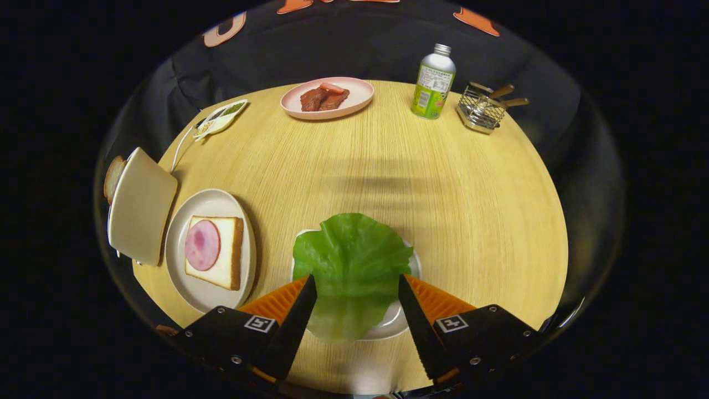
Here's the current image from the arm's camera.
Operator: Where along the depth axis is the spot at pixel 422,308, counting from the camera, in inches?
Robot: Close to 3.6 in.
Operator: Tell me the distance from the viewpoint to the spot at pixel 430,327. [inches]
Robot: About 2.7 in from the camera.
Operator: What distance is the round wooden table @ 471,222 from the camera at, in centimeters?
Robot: Looks like 21.5 cm.
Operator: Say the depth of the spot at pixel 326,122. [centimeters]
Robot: Roughly 30.8 cm from the viewpoint.
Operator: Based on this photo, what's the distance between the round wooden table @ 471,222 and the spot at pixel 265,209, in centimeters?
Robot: It comes to 28.5 cm.
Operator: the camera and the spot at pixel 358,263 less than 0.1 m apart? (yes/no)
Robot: No.
